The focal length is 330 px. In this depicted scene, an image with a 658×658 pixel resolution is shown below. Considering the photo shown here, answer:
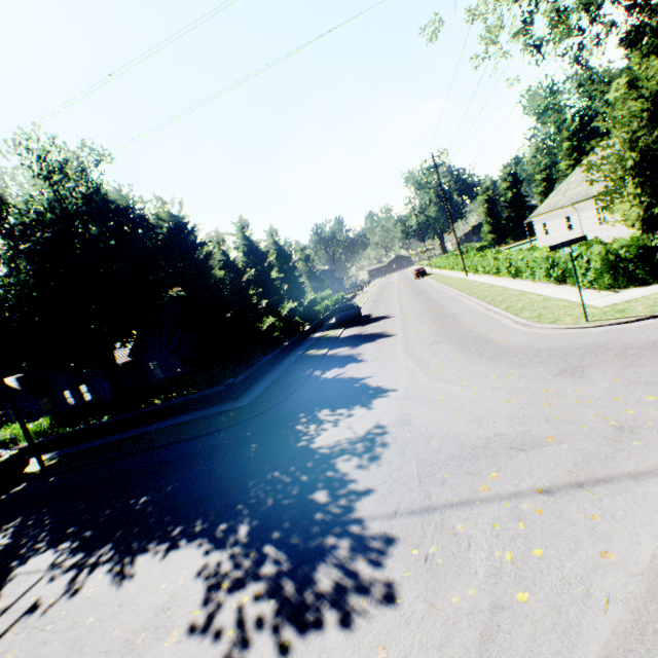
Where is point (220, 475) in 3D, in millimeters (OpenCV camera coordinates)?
(-2725, 3681, 8266)

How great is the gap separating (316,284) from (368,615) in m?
74.6

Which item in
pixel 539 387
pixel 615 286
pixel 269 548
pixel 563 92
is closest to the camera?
pixel 269 548

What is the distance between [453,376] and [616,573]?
6232 millimetres

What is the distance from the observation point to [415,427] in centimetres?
734

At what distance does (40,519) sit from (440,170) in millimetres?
83322

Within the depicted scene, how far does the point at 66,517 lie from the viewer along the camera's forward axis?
8.98m

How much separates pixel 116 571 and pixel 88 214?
15666mm

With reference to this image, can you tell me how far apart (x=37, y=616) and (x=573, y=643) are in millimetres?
7741

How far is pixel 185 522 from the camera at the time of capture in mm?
6703

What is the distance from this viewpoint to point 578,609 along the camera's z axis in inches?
120

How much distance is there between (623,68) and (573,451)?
230ft

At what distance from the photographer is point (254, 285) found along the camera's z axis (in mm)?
25375

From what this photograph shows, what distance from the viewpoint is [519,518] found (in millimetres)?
4195

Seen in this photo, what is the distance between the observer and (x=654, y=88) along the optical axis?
746 centimetres

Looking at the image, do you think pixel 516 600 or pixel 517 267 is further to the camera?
pixel 517 267

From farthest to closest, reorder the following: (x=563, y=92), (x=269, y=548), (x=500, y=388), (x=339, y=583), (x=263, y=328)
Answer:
(x=563, y=92) > (x=263, y=328) > (x=500, y=388) > (x=269, y=548) > (x=339, y=583)

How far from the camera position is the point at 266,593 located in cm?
438

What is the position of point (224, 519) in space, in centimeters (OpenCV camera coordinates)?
(-201, 368, 635)

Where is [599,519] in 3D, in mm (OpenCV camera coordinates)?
(3146, 2215, 3820)

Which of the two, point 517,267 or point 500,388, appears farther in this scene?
point 517,267

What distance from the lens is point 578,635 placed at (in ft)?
9.41

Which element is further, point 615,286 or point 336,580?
point 615,286
